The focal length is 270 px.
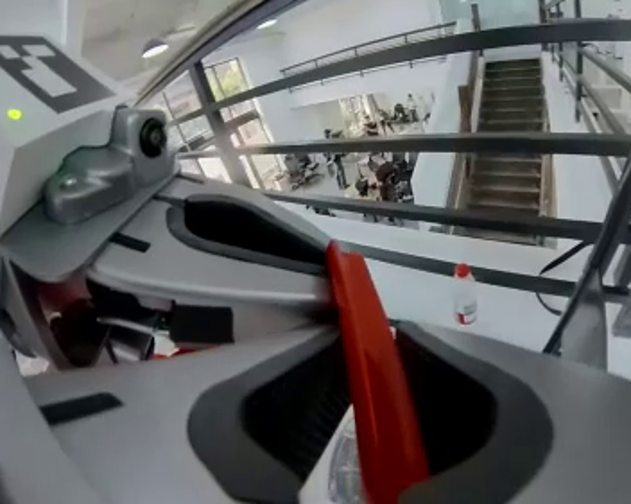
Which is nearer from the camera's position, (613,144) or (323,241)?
(323,241)

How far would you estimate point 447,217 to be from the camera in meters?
0.562

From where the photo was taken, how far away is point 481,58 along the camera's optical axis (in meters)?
4.066

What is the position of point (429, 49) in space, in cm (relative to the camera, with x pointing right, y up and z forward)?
(18.2, 33.5, 34.3)

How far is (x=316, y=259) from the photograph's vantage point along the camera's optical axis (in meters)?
0.139

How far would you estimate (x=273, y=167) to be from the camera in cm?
768.2

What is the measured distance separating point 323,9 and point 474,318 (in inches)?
322.64

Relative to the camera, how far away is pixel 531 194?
3.366m

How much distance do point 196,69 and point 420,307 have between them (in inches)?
42.01

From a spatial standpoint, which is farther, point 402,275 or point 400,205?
point 402,275

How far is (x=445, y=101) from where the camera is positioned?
3223 mm

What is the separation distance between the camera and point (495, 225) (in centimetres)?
49.0

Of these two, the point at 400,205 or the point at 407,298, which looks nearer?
the point at 400,205

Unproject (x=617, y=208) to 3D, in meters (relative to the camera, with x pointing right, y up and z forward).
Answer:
(0.302, 0.026, 0.171)

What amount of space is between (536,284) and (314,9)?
8.415 metres

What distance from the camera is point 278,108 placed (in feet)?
24.798

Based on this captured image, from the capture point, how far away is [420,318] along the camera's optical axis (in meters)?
0.689

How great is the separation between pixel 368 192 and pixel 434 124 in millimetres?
2817

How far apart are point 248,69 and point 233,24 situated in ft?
26.467

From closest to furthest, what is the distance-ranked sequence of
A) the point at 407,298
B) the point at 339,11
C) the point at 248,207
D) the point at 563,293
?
the point at 248,207, the point at 563,293, the point at 407,298, the point at 339,11

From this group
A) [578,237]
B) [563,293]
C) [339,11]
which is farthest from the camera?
[339,11]

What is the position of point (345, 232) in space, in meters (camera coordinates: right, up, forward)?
(0.127, 0.083, 1.179)

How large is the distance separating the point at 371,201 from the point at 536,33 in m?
0.543
